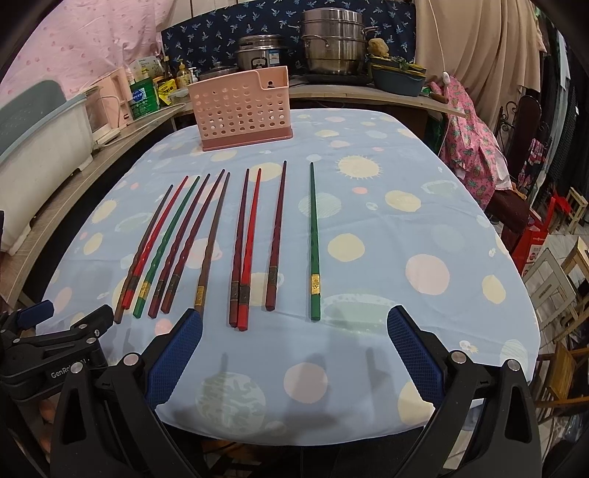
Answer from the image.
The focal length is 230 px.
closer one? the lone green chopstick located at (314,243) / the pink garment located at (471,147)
lone green chopstick
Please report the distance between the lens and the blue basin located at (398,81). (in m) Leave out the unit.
0.631
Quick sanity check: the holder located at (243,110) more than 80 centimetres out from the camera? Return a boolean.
False
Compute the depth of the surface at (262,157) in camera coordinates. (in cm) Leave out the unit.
35.8
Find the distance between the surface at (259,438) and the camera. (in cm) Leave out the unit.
11.1
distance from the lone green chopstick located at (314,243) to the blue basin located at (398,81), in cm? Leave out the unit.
83.3
